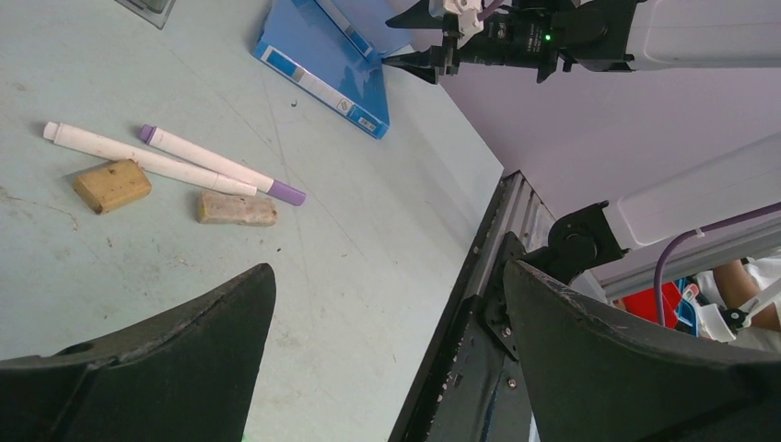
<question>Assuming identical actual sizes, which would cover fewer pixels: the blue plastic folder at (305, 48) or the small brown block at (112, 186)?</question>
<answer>the blue plastic folder</answer>
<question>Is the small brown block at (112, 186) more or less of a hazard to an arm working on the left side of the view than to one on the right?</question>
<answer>more</answer>
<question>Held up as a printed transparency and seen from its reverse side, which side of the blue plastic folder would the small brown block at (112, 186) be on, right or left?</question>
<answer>right</answer>
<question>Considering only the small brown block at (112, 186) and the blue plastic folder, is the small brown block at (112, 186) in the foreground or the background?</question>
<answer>the foreground</answer>
